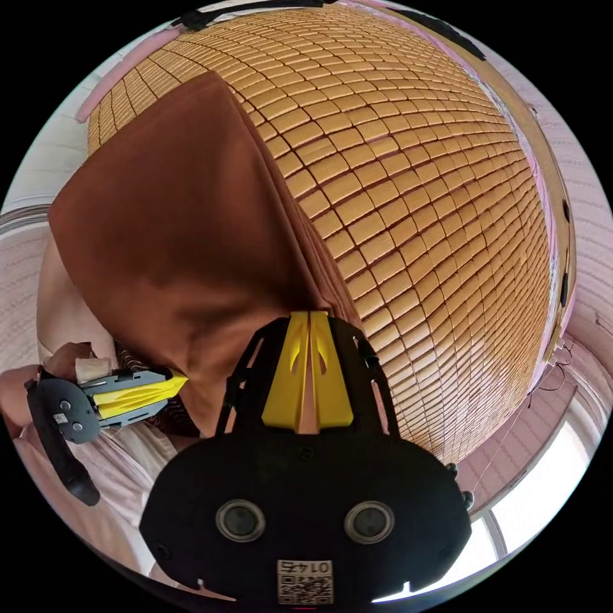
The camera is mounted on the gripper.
Question: Farther one, the spot at (446, 314) or the spot at (287, 174)? Tell me briefly.
Answer: The spot at (446, 314), I'd say.

Question: At what distance from the camera does the spot at (373, 211) appear? I need it in centimetres. Tell me briefly.
Answer: The spot at (373, 211) sits about 18.1 cm away.

Question: The spot at (205, 288) is how far from the camera? I need it in centimetres. Tell me briefly.
Answer: 15.9 cm, roughly.

Question: How far off is the spot at (182, 301) from whoever took this picture? I need it in centimetres. Tell me briefly.
Answer: Maybe 16.2 cm.

Question: Calculate the distance from the spot at (205, 288) to the spot at (245, 292). I need it in centimetres. Tell me briefly.
Answer: Roughly 4.2 cm in a straight line.

Question: In three-dimensional space, how far apart are the spot at (446, 314) and the spot at (182, 301)? I need it in centimetres. Tell me briefly.
Answer: Straight line: 35.4 cm.

